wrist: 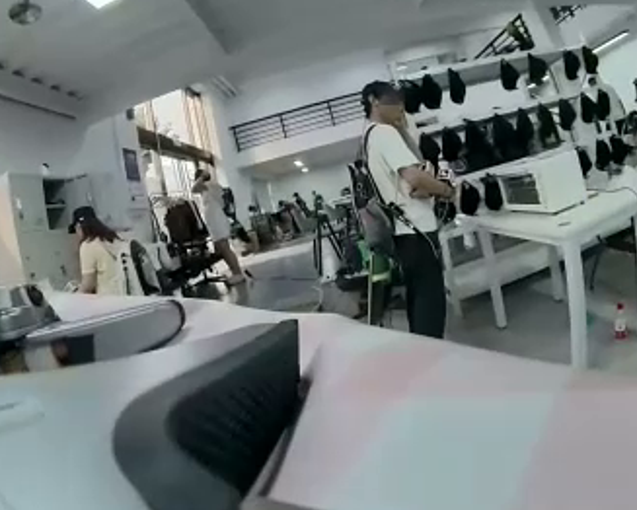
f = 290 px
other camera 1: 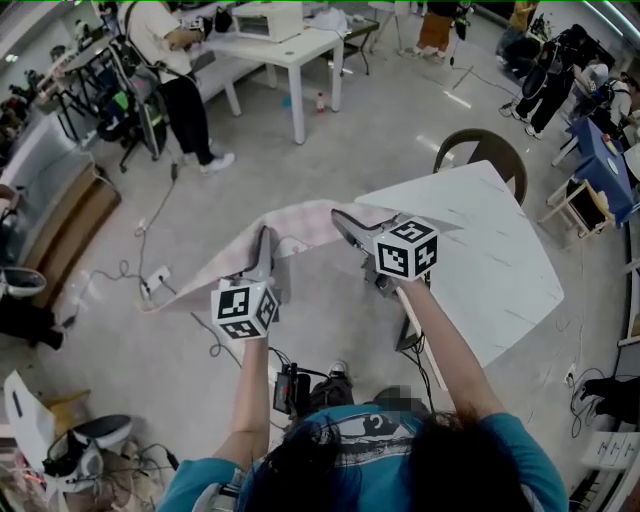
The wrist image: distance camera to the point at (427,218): 1.41 metres
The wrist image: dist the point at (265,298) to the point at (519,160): 2.70 metres
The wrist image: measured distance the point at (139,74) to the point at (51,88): 0.98 metres
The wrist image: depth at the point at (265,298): 3.16 metres
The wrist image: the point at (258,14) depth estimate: 2.03 metres
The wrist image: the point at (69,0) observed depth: 1.17 metres
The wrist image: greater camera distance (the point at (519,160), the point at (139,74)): The point at (139,74)
